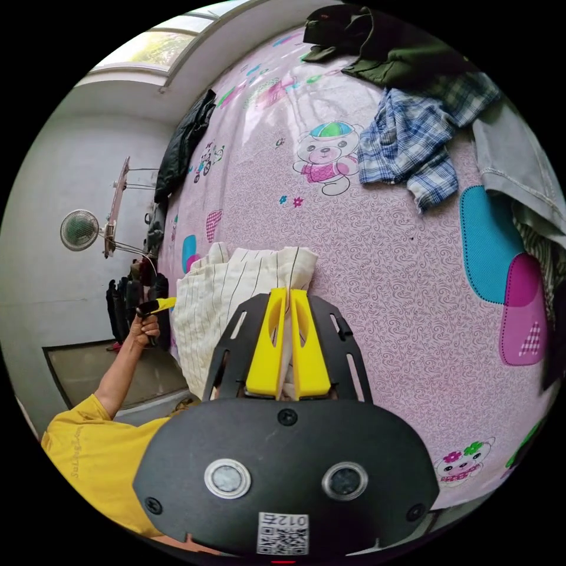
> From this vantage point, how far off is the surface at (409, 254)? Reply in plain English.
Around 5.6 inches.
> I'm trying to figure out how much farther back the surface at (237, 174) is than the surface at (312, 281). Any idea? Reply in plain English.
It's 3.8 inches farther away.
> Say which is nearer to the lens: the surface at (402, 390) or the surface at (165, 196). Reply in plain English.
The surface at (402, 390) sits closer.
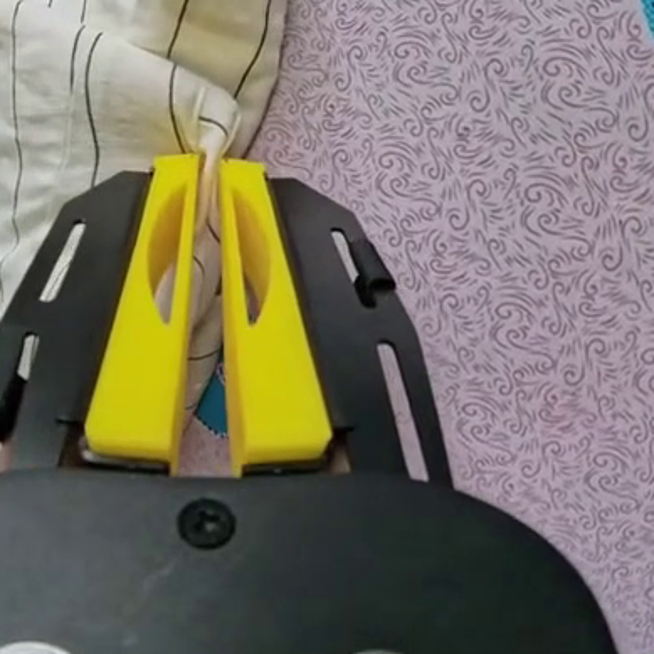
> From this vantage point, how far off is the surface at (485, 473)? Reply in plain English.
Around 7.1 inches.
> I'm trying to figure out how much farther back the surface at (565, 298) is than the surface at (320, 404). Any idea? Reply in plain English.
It's 2.9 inches farther away.
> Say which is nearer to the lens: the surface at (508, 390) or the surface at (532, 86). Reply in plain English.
The surface at (532, 86) sits closer.
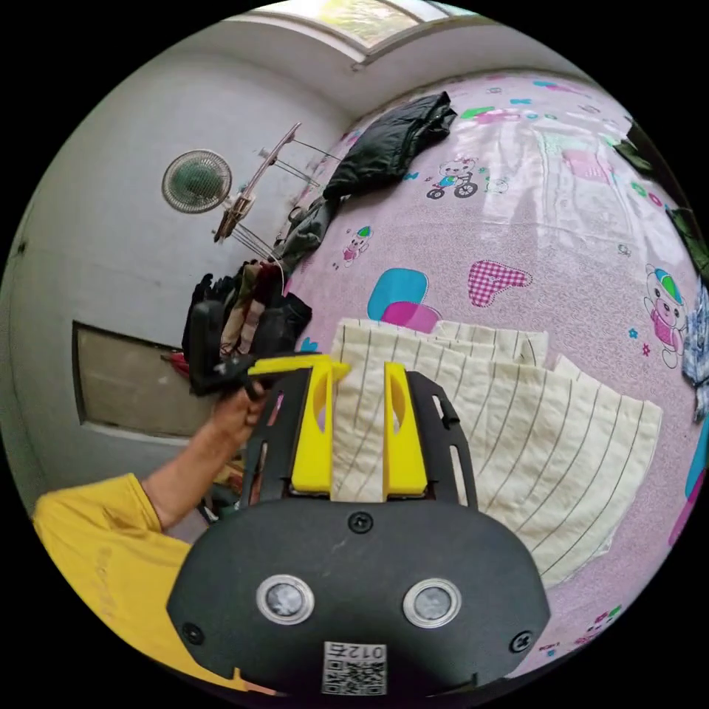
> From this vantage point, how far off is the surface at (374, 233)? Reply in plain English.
Around 19.9 inches.
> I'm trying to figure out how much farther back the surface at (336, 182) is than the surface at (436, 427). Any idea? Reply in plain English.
It's 20.4 inches farther away.
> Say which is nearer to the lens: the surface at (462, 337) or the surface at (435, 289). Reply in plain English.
The surface at (462, 337) sits closer.
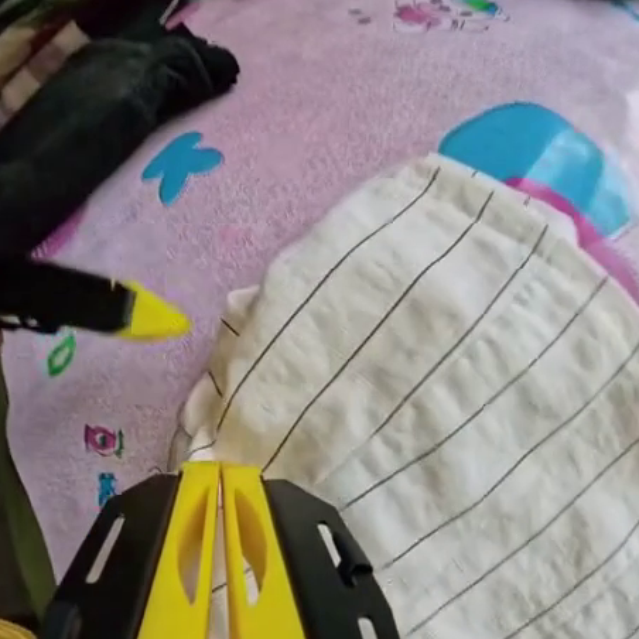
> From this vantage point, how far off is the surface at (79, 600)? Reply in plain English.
Around 2.0 inches.
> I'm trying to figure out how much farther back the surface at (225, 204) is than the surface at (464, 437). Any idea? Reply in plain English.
It's 7.1 inches farther away.
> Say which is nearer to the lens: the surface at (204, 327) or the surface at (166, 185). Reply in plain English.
The surface at (204, 327) sits closer.
